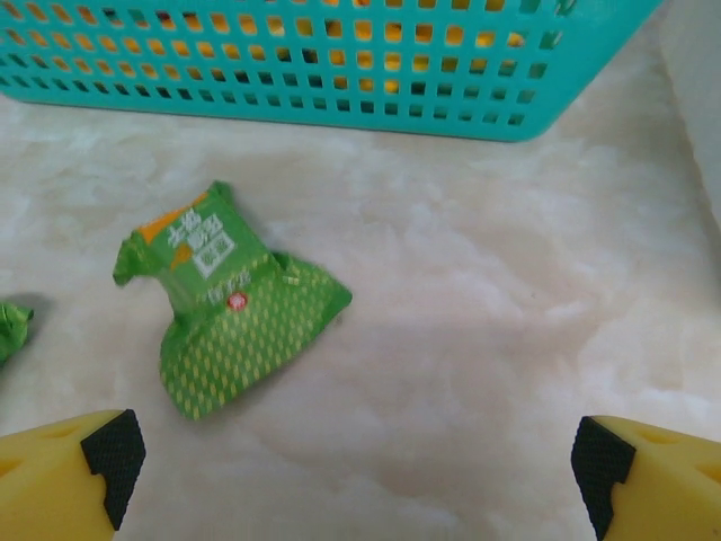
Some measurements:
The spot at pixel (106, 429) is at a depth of eight centimetres.
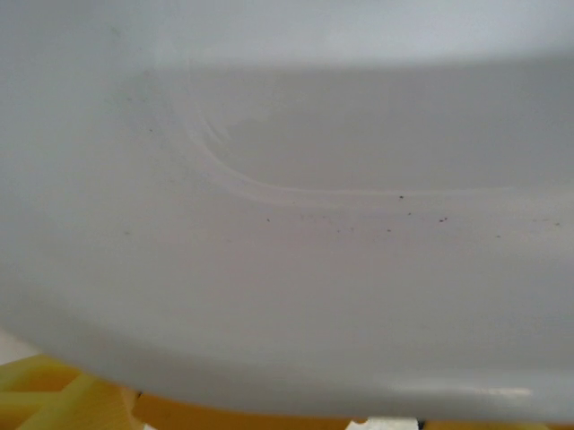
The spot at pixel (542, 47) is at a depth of nine centimetres.
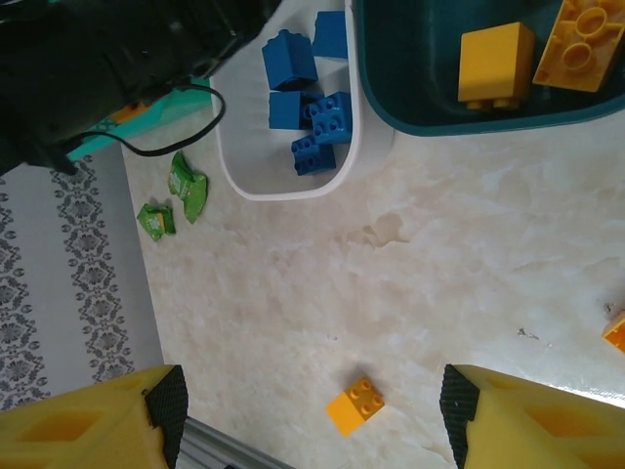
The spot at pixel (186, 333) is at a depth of sixty-one centimetres.
